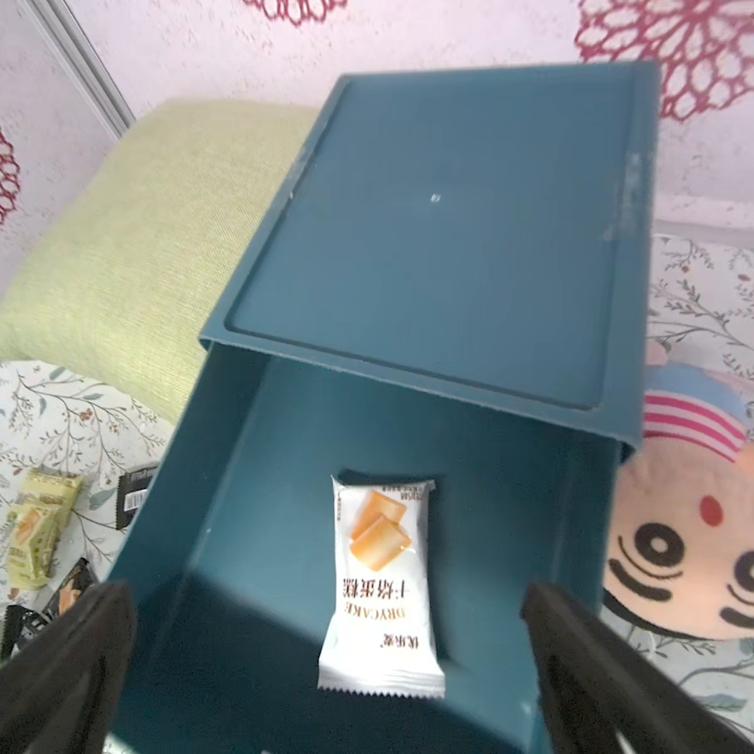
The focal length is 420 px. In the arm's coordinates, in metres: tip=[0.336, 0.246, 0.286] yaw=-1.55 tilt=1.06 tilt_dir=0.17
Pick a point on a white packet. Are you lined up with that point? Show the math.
White packet: pixel (379, 650)
Where the gripper would land, going straight down: (393, 635)
Offset right in the image ≈ -0.006 m
Offset up in the image ≈ -0.005 m
Image right, in the arm's axes = (cos(yaw), sin(yaw)) = (cos(-1.55), sin(-1.55)) = (0.021, -1.000)
Image up, in the arm's axes = (-sin(yaw), cos(yaw)) = (1.000, 0.021)
Move = offset right × image right + offset up × image up = -0.006 × (0.021, -1.000) + (-0.005) × (1.000, 0.021) = (-0.005, 0.006) m
Target = tip + move = (0.336, 0.246) + (-0.005, 0.006) = (0.331, 0.252) m
Length of the move = √((-0.005)² + 0.006²) = 0.008 m
Lined up (within 0.02 m)? 0.008 < 0.02, so yes
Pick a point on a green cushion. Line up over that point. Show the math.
Green cushion: pixel (115, 289)
Where the gripper would land, going straight down: (393, 635)
Offset right in the image ≈ -0.237 m
Offset up in the image ≈ 0.257 m
Image right, in the arm's axes = (cos(yaw), sin(yaw)) = (cos(-1.55), sin(-1.55)) = (0.021, -1.000)
Image up, in the arm's axes = (-sin(yaw), cos(yaw)) = (1.000, 0.021)
Move = offset right × image right + offset up × image up = -0.237 × (0.021, -1.000) + 0.257 × (1.000, 0.021) = (0.252, 0.242) m
Target = tip + move = (0.336, 0.246) + (0.252, 0.242) = (0.588, 0.488) m
Length of the move = √(0.252² + 0.242²) = 0.349 m
Lined up before moving (within 0.02 m)? 0.349 ≥ 0.02, so no
